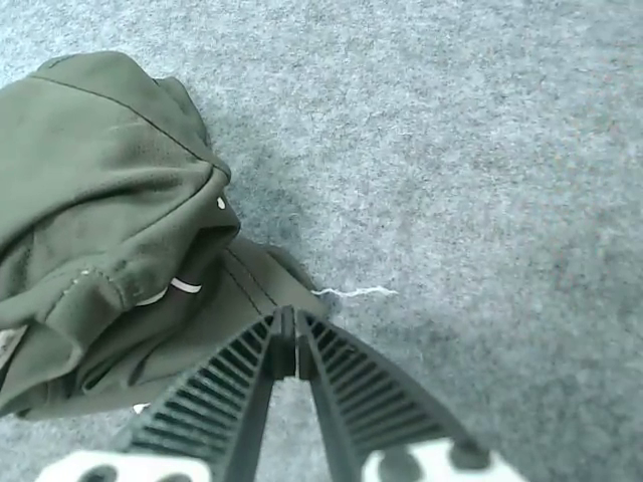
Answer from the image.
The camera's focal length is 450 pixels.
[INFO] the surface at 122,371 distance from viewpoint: 16.7 centimeters
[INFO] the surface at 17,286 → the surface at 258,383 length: 8.6 centimeters
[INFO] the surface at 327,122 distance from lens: 22.2 centimeters
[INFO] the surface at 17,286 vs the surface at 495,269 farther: the surface at 495,269
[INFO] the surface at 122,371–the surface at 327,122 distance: 14.2 centimeters
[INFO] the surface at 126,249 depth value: 12.0 centimeters
